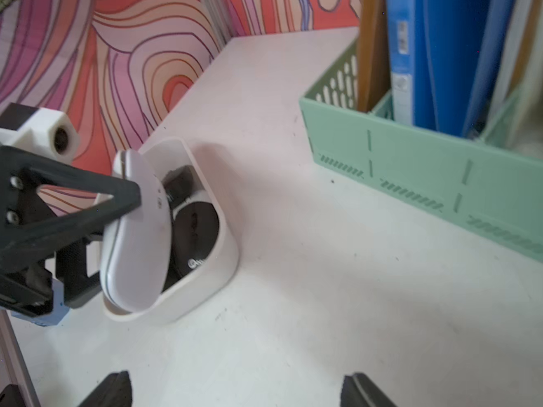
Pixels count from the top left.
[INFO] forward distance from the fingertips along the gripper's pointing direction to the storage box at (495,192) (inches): 5.1
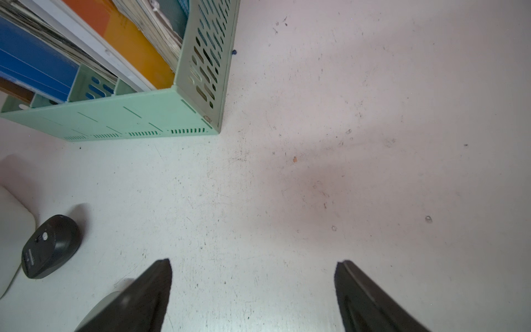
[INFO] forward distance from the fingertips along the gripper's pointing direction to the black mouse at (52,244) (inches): 4.5
